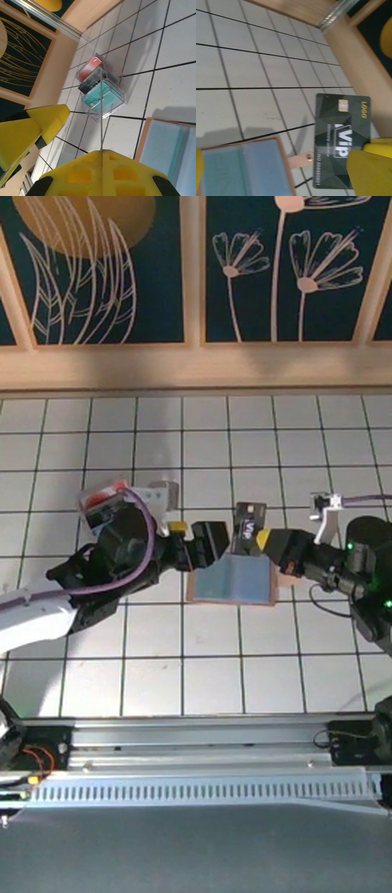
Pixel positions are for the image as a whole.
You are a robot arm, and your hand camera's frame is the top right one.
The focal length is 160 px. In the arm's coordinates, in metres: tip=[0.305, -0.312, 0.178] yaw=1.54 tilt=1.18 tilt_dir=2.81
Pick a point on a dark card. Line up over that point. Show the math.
Dark card: pixel (341, 139)
Spot straight below the gripper: (202, 187)
Error right in the picture ≈ 0.074 m
Error up in the picture ≈ 0.028 m
Picture right, in the arm's axes = (cos(yaw), sin(yaw)) = (cos(1.54), sin(1.54)) = (0.031, 1.000)
Picture up, in the arm's axes = (-sin(yaw), cos(yaw)) = (-1.000, 0.031)
Move = error right · picture right + error up · picture up = 0.074 · (0.031, 1.000) + 0.028 · (-1.000, 0.031) = (-0.026, 0.075) m
Goal = tip + move = (0.305, -0.312) + (-0.026, 0.075) = (0.279, -0.237) m
Distance to move = √((-0.026)² + 0.075²) = 0.079 m
Lined up before moving (within 0.02 m)? 0.079 ≥ 0.02, so no
